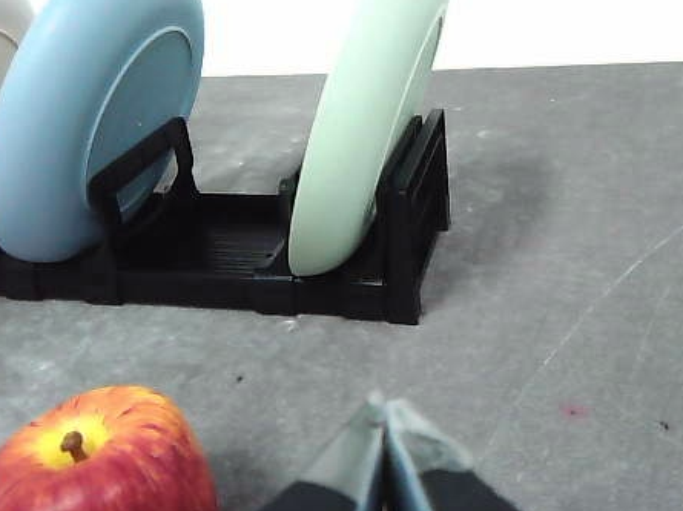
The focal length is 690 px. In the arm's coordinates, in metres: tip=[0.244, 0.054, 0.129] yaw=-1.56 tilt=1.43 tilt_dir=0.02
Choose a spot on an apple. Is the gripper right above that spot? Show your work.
Apple: pixel (98, 476)
Where the gripper would land: below the picture
Gap right in the picture: about -0.087 m
Gap up in the picture: about 0.048 m
Picture right, in the arm's axes = (cos(yaw), sin(yaw)) = (cos(-1.56), sin(-1.56)) = (0.011, -1.000)
Picture up, in the arm's axes = (-sin(yaw), cos(yaw)) = (1.000, 0.011)
Move = gap right * picture right + gap up * picture up = -0.087 * (0.011, -1.000) + 0.048 * (1.000, 0.011) = (0.047, 0.088) m
Goal = tip + move = (0.244, 0.054) + (0.047, 0.088) = (0.291, 0.142) m
Length of the move = sqrt(0.047^2 + 0.088^2) = 0.100 m
Lined up (within 0.02 m)? 0.100 >= 0.02, so no
